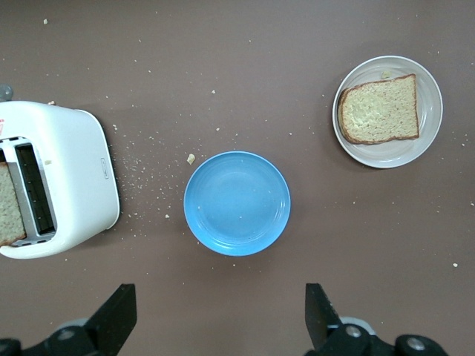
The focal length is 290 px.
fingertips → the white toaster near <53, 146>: 35.1cm.
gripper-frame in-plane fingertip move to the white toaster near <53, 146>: 24.5cm left and 9.0cm up.
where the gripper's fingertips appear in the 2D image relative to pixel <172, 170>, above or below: Below.
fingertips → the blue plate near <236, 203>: 38.8cm.
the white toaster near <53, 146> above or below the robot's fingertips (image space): Above.
